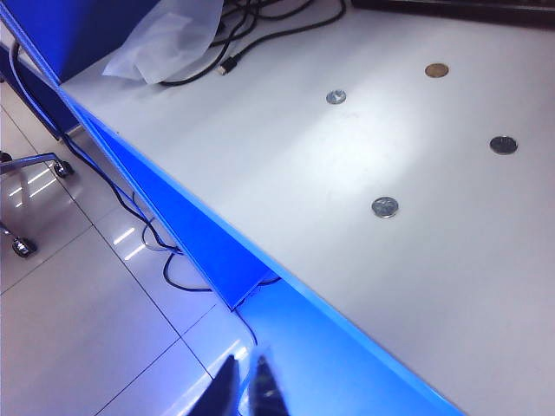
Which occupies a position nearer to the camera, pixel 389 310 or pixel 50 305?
pixel 389 310

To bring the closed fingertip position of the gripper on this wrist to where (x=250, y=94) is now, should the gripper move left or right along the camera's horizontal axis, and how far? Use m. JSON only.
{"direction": "left", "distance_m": 0.025}

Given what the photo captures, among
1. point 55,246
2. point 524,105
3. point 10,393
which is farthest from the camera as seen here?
point 55,246

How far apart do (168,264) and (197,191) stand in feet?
3.148

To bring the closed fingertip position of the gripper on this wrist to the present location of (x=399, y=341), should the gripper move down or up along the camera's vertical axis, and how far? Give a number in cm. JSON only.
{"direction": "down", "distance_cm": 4.2}

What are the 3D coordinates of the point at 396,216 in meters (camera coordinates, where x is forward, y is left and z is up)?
(0.282, -0.082, -0.007)

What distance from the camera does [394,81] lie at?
372 mm

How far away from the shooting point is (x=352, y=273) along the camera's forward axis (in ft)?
0.862

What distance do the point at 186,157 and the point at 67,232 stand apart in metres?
1.276

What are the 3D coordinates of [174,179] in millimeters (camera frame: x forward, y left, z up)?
(359, 98, 25)

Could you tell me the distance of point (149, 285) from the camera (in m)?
1.206

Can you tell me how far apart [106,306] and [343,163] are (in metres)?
1.099

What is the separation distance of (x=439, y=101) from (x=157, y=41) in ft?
1.028

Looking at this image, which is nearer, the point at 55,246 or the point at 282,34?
the point at 282,34

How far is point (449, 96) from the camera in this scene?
34.4 centimetres

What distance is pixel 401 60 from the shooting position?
1.280 ft

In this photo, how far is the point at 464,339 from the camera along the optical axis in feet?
0.733

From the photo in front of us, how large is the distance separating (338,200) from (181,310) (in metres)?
0.939

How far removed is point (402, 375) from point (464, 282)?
68mm

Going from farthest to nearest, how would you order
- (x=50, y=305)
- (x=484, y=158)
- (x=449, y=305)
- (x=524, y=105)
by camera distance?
(x=50, y=305) > (x=524, y=105) > (x=484, y=158) > (x=449, y=305)

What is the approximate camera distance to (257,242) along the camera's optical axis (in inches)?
11.63

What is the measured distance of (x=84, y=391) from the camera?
1038 millimetres

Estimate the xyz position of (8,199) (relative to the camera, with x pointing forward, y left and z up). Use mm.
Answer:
(1637, 1134, 29)

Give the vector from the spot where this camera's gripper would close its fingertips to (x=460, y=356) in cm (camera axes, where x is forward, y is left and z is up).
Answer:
(12.3, -10.7, -4.6)

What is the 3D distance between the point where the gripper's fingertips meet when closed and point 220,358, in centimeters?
99.7

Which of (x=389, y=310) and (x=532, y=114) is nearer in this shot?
(x=389, y=310)

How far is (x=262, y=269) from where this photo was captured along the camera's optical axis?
1.083 m
